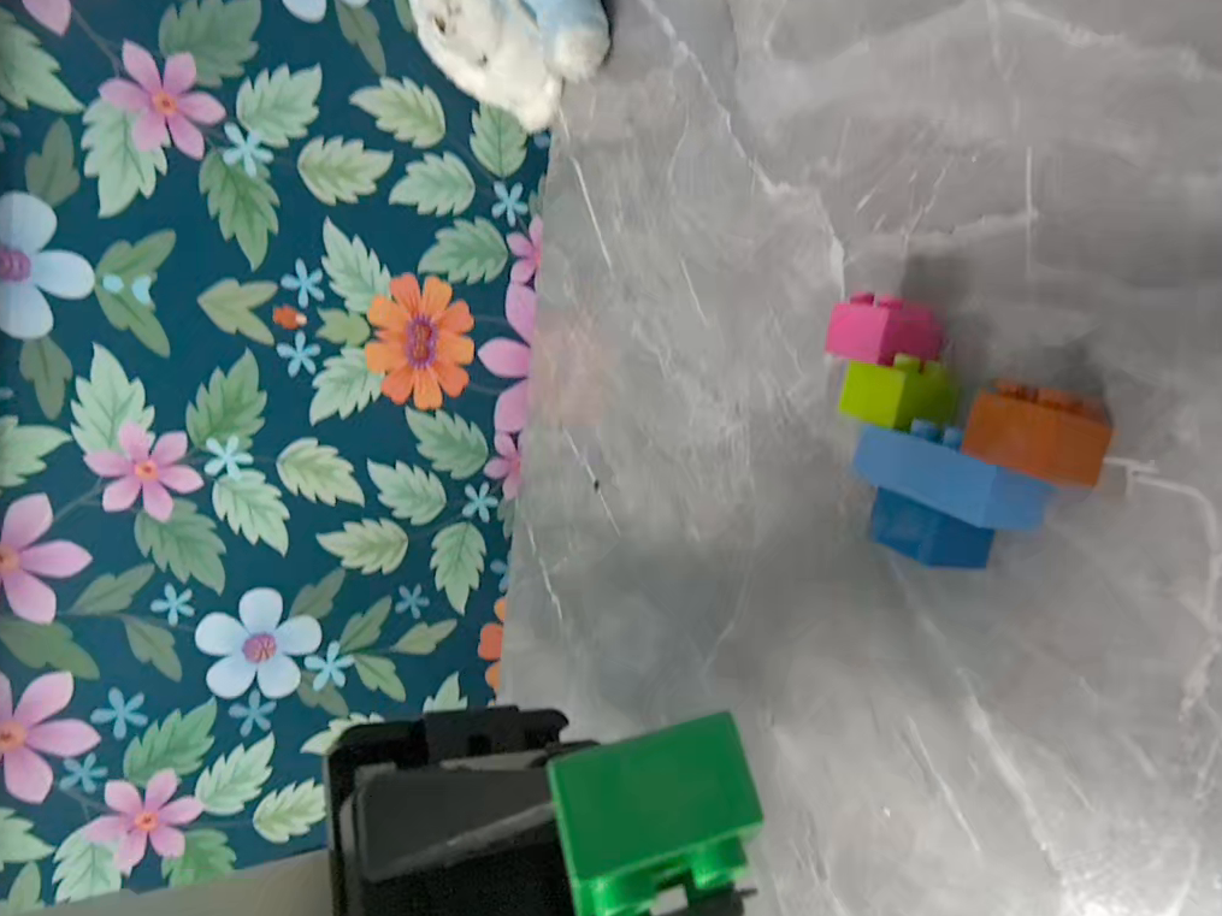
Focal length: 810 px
Question: From the camera's view, to catch the orange brick at 1043,432 before it topples sideways into the green lego brick at 690,803, put the support on its right or left side?
Answer: Left.

Question: After turning this image a quarter turn clockwise, is the green lego brick at 690,803 above or below the orange brick at 1043,432?
Answer: Above.

